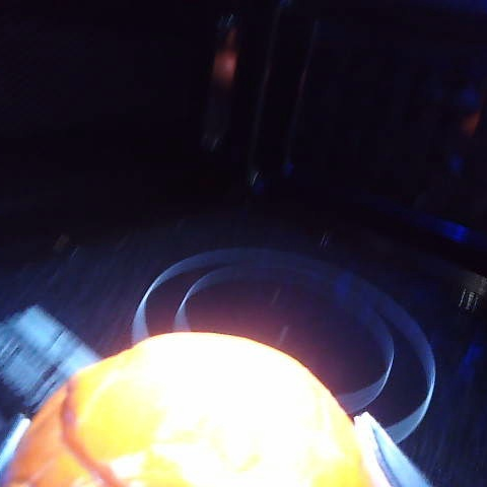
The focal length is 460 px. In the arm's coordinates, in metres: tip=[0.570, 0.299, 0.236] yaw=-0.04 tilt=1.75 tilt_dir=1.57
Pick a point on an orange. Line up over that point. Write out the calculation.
Orange: at (201, 416)
Where the gripper would land: (194, 421)
Error right in the picture: about 0.001 m
Error up in the picture: about -0.019 m
Picture right, in the arm's axes = (cos(yaw), sin(yaw)) = (cos(-0.04), sin(-0.04)) = (0.999, -0.040)
Picture up, in the arm's axes = (-sin(yaw), cos(yaw)) = (0.040, 0.999)
Move = error right * picture right + error up * picture up = 0.001 * (0.999, -0.040) + (-0.019) * (0.040, 0.999) = (0.000, -0.019) m
New position = tip + move = (0.570, 0.299) + (0.000, -0.019) = (0.570, 0.280) m
Distance to move = sqrt(0.000^2 + (-0.019)^2) = 0.019 m
Lined up before the move (within 0.02 m)? 0.019 < 0.02, so yes
